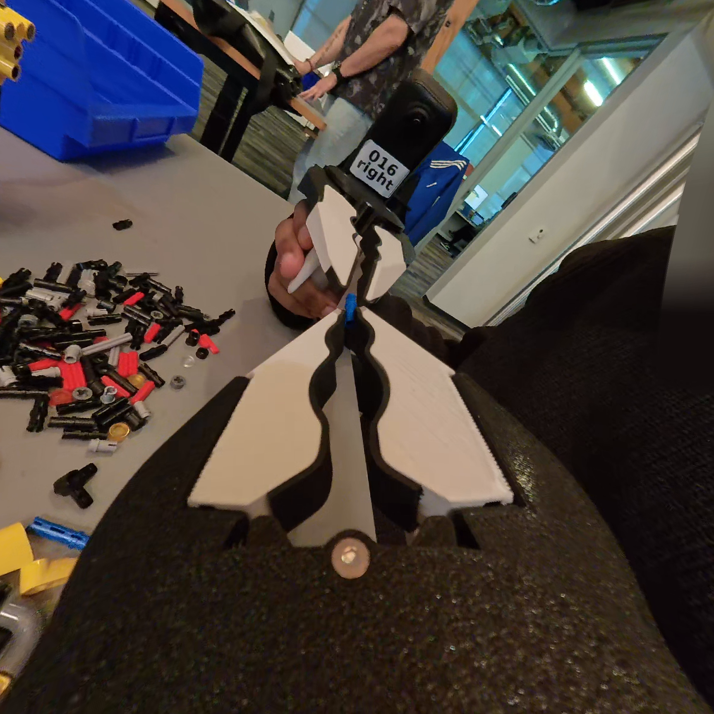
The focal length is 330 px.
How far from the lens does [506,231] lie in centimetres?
279.0

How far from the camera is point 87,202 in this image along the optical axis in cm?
24.9

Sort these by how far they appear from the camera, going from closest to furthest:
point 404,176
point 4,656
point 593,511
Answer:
point 593,511
point 4,656
point 404,176

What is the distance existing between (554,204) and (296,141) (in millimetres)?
3722

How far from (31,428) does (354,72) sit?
1811mm

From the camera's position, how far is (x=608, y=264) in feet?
0.932

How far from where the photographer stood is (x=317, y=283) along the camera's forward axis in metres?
0.243

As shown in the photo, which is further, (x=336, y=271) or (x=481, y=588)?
(x=336, y=271)

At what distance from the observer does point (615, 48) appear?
2.553 meters

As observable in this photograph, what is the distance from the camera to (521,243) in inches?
112.27

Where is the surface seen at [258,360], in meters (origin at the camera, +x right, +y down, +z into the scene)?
(-0.075, 0.001, 0.252)

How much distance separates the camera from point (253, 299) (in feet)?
0.980

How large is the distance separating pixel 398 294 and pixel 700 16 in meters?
2.507

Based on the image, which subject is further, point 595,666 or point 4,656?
point 4,656

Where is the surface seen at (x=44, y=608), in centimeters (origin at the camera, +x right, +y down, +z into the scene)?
(-10.3, 8.2, 11.1)

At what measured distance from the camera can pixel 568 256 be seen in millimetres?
336

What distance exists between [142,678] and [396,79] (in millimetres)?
1943

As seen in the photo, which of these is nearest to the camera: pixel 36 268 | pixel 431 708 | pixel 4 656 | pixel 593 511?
pixel 431 708

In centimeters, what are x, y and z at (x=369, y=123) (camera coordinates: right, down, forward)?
(5.5, -113.6, 156.4)

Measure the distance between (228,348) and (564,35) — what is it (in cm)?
462.0

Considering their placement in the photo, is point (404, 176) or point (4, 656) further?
point (404, 176)

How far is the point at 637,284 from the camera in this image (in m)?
0.254

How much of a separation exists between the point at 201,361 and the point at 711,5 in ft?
11.650
